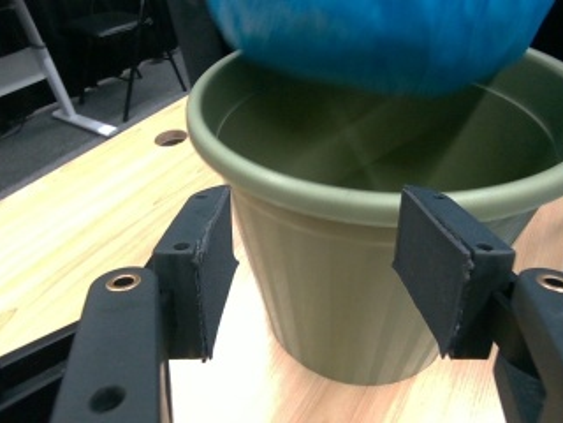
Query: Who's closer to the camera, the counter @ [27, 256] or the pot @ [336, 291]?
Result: The pot, by the look of it.
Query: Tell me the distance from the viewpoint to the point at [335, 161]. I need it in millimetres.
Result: I'd estimate 317 mm.
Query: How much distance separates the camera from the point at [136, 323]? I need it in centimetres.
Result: Around 6.1 cm.
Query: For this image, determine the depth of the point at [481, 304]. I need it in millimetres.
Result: Depth: 77 mm.
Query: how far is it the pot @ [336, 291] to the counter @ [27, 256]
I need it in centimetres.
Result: Close to 36.6 cm.
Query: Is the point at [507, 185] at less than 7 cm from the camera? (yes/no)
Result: No
